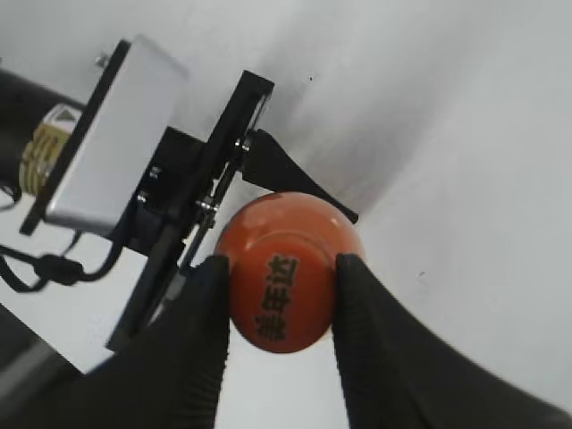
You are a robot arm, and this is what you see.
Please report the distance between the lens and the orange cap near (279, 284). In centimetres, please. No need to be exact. 10 cm
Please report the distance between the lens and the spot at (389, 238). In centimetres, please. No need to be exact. 35 cm
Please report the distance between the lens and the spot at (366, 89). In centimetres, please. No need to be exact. 35 cm
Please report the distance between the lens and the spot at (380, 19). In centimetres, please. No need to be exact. 35 cm
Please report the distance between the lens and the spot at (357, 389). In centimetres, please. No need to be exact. 9 cm
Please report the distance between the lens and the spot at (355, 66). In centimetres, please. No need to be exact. 35 cm
